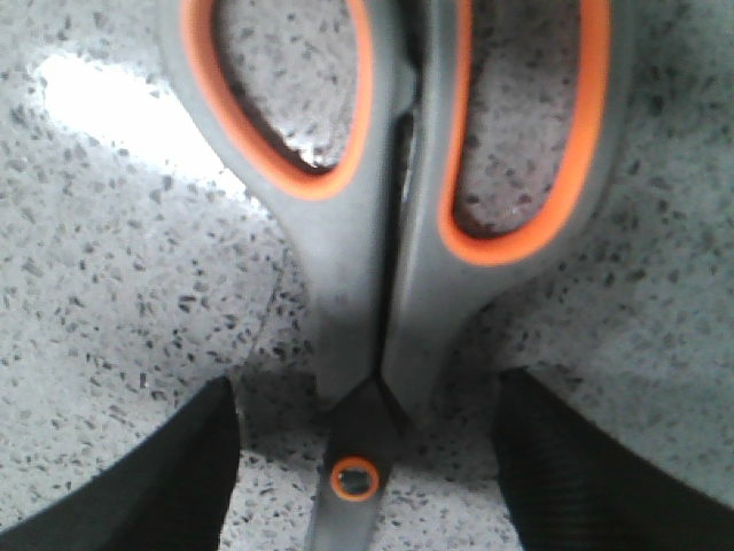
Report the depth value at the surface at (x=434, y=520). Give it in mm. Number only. 132
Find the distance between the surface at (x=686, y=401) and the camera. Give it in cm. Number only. 12.0
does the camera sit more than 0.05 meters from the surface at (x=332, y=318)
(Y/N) Y.
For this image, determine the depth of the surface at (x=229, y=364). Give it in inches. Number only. 4.8
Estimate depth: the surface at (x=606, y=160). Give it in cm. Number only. 10.0
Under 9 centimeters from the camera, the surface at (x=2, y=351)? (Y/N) N.
